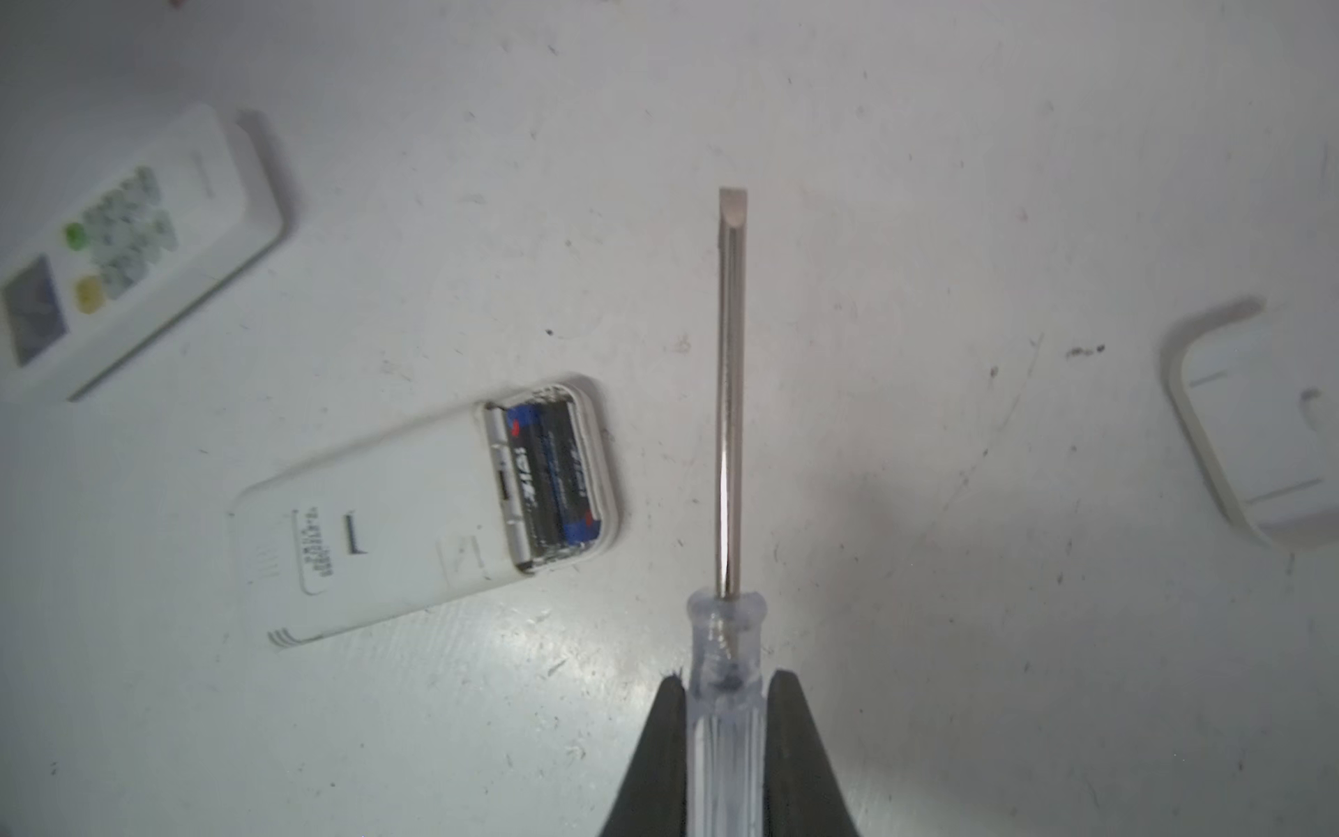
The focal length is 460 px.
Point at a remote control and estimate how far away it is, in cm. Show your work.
Position in the image: (391, 529)
Opposite edges: (237, 570), (607, 457)
Span in pixels = sqrt((607 - 237)^2 + (570 - 457)^2) = 387 px
Physical span ≈ 12.9 cm
Depth = focal length * physical span / span in pixels = 460 * 12.9 / 387 = 15.3 cm
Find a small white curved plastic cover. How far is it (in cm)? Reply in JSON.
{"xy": [1254, 434], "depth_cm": 11.7}
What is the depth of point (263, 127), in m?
0.20
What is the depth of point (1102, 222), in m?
0.13
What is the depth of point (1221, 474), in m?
0.12
